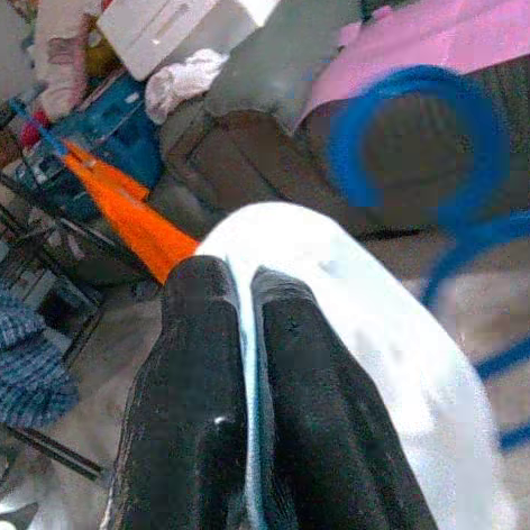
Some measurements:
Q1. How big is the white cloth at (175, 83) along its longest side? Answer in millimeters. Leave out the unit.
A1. 207

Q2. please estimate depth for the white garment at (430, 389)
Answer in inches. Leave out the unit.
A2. 5.4

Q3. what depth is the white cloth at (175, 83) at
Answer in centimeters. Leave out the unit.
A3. 98.5

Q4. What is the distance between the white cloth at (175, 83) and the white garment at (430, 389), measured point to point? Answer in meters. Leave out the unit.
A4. 0.957

